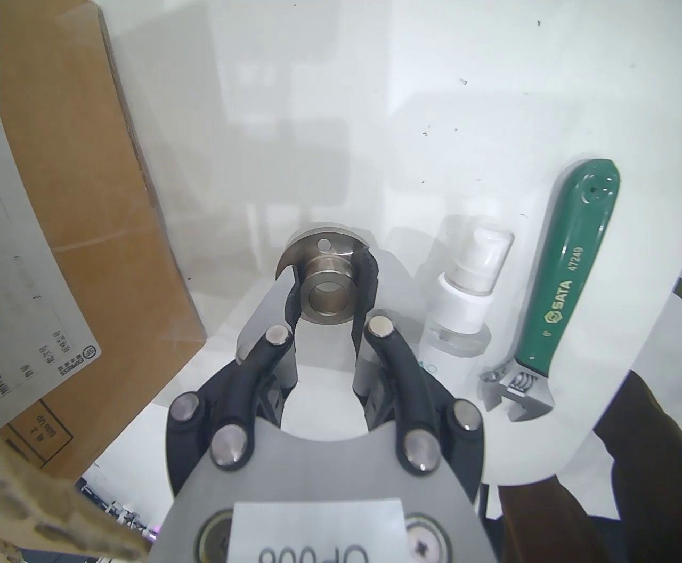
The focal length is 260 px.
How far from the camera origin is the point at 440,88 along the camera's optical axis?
0.101 meters

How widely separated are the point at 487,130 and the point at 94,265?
207mm

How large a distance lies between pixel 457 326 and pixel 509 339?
0.179 ft

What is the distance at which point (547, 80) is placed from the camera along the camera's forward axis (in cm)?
8.9

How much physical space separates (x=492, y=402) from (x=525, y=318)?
2.54 inches

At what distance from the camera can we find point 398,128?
112 mm

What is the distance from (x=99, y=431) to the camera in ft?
0.465

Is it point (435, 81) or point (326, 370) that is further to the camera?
point (326, 370)

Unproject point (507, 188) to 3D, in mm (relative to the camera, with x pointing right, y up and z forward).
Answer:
(80, 38, 110)

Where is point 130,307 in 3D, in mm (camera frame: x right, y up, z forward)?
(-126, -22, 159)

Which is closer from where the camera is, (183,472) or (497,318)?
(183,472)

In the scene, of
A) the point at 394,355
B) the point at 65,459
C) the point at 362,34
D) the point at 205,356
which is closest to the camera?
the point at 394,355

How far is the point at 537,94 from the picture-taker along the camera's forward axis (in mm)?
92

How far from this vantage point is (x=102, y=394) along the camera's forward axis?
0.472ft

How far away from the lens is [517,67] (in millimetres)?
90

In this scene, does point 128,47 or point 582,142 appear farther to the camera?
point 128,47

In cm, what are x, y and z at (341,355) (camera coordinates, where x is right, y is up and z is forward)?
(0.8, -6.1, 18.6)

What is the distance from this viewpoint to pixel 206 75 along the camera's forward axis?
0.124m

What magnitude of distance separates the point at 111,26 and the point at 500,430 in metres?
0.347

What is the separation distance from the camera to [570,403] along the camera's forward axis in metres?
0.148

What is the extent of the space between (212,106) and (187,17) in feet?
0.133

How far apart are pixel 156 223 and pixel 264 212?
3.22 inches

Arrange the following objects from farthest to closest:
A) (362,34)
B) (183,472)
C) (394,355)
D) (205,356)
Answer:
(205,356) → (362,34) → (394,355) → (183,472)
